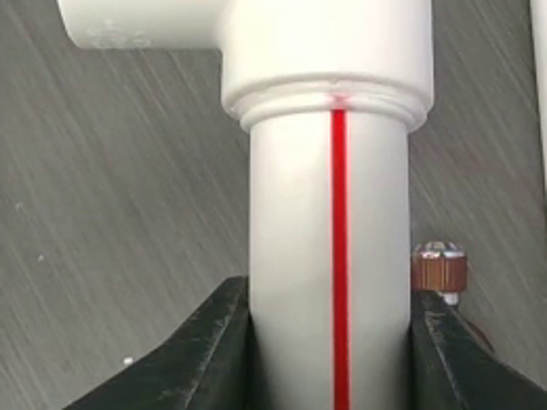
From the camera, how far is point column 53, row 265? I need it in meters.
Answer: 0.506
Can you see a pipe?
Answer: Yep
Tell me how far it is between point column 106, row 276 and point column 1, row 373. I need it in meters.
Answer: 0.081
